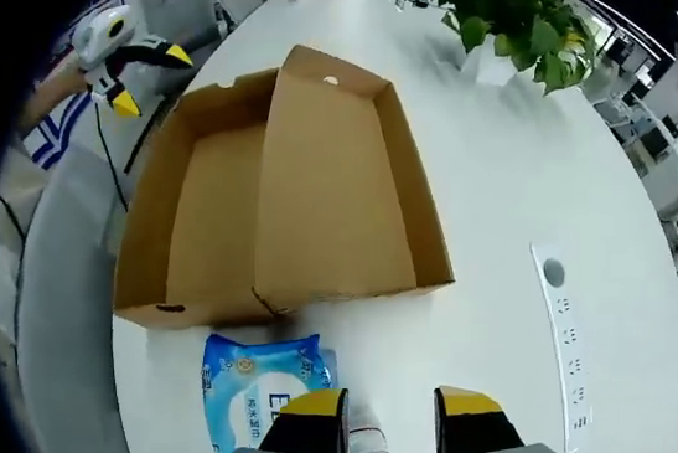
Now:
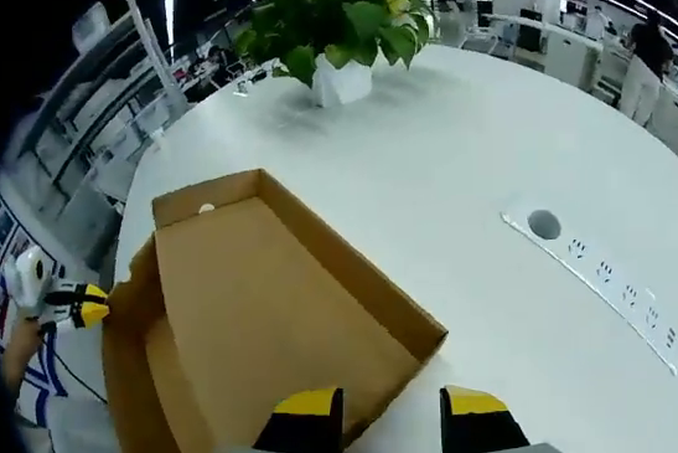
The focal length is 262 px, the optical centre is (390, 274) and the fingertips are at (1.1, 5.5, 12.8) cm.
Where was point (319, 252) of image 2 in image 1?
[398, 175]
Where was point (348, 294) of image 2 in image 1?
[401, 219]
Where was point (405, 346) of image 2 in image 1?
[415, 271]
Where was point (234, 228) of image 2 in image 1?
[344, 112]
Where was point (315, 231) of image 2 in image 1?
[407, 158]
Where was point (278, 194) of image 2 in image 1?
[393, 111]
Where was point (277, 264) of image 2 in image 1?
[364, 159]
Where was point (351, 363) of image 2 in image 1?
[372, 260]
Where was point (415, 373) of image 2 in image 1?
[410, 290]
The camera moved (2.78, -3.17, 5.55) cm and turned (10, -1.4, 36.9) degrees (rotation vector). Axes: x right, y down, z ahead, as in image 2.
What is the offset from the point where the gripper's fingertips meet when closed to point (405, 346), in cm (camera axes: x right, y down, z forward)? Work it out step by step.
Match in image 1: (415, 271)
Lens distortion: small
Corrected for the turn = (415, 271) rotated by (-10, 1.4, -36.9) degrees = (429, 297)
Parallax in y = 297 − 346 = -49 px
Pixels from centre = 297 − 274 = 23 px
Depth = (focal length × move down − pixels from centre × move ahead) / parallax = (262 × (-3.17) − 23 × 5.55) / (-49) = (-830.54 − 127.65) / (-49) = -958.19 / (-49) = 19.6 cm
Right of the camera = (x − centre x) × depth / focal length = (405 − 390) × 19.6 / 262 = 1.1 cm
Down from the camera = (y − centre y) × depth / focal length = (346 − 274) × 19.6 / 262 = 5.4 cm
Offset = (right, down, depth) − fingertips = (1.1, 5.4, 19.6) − (1.1, 5.5, 12.8) = (0.0, -0.1, 6.8) cm
Between the fingers? no
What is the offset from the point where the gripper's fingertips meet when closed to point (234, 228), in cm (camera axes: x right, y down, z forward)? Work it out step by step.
Match in image 1: (344, 112)
Lens distortion: large, but it mostly cancels out here
Corrected for the turn = (344, 112) rotated by (-10, 1.4, -36.9) degrees = (286, 219)
Parallax in x = 286 − 234 = 52 px
Pixels from centre = 286 − 390 = -104 px
Depth = (focal length × move right − pixels from centre × move ahead) / parallax = (262 × 2.78 − (-104) × 5.55) / 52 = (728.36 − (-577.2)) / 52 = 1305.56 / 52 = 25.1 cm
Right of the camera ≈ -17.3 cm
Down from the camera ≈ -5.1 cm
Offset = (right, down, depth) − fingertips = (-17.3, -5.1, 25.1) − (1.1, 5.5, 12.8) = (-18.4, -10.6, 12.3) cm
Between the fingers? no
